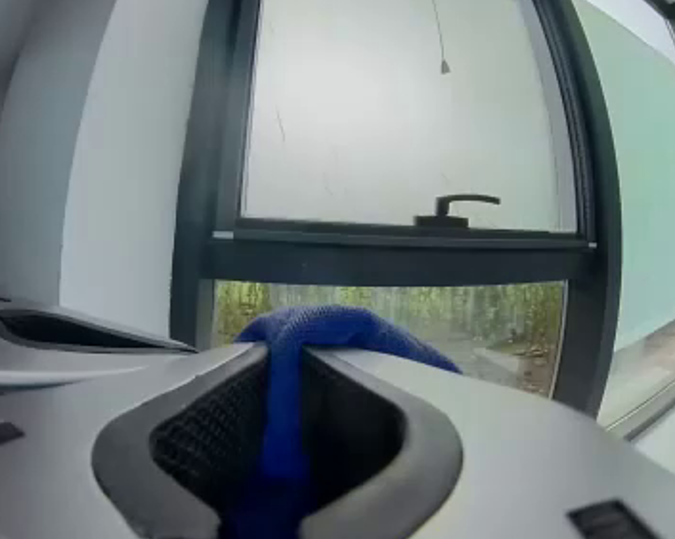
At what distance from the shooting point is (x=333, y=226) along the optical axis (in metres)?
0.498

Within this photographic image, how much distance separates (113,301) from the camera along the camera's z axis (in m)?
0.232

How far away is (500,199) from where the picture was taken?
0.639 m

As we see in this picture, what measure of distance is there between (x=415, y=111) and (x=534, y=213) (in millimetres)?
395

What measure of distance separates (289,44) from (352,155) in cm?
29.2

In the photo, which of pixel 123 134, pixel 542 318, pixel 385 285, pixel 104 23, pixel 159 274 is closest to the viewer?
pixel 104 23

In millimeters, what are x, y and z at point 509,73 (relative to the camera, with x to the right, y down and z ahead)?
(498, -503, 634)

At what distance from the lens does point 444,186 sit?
60.1 centimetres

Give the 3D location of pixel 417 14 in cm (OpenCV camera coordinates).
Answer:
(23.7, -63.8, 56.4)

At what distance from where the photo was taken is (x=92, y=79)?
0.459ft

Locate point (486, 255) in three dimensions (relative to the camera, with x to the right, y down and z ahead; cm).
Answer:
(30.0, -2.0, 56.8)

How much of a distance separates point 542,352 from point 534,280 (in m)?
0.270

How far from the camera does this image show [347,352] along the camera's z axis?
0.333ft

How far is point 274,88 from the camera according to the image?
50.3cm

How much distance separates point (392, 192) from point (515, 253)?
0.292 meters

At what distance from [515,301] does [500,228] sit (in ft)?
0.639

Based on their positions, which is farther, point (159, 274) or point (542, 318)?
point (542, 318)

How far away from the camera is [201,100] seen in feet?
1.245

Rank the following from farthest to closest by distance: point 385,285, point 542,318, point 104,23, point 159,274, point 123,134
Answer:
point 542,318, point 385,285, point 159,274, point 123,134, point 104,23

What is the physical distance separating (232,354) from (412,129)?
0.618 metres

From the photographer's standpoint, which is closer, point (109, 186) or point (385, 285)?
point (109, 186)

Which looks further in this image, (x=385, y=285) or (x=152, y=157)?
(x=385, y=285)

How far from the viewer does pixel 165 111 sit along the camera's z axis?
0.294 m
